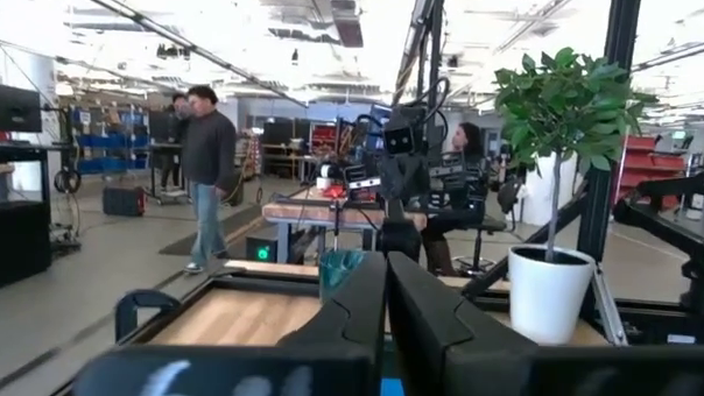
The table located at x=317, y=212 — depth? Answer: About 68.5 inches.
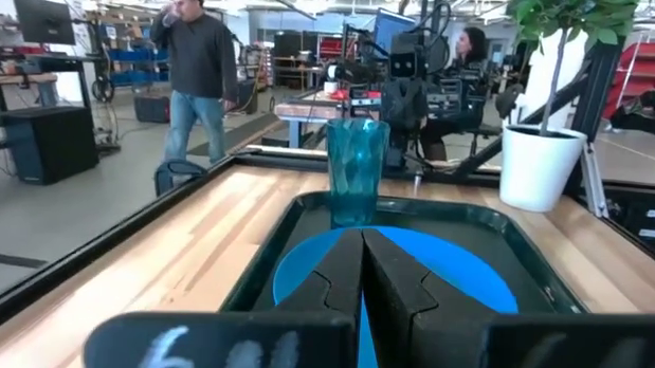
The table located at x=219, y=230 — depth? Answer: About 20.2 inches.
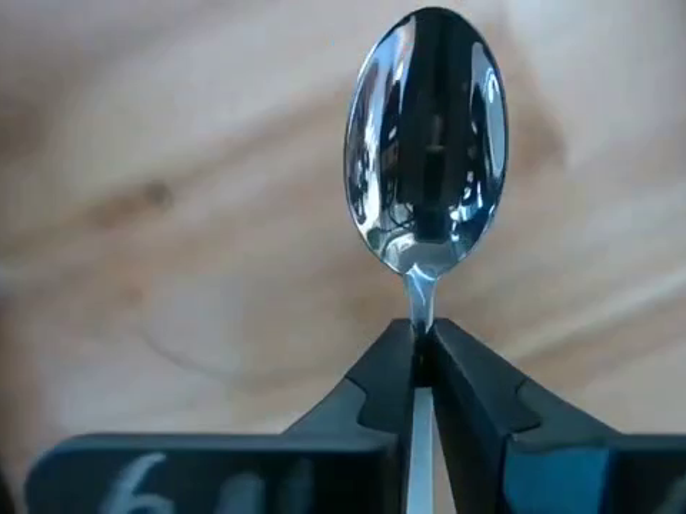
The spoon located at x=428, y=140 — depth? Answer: About 4.0 inches.
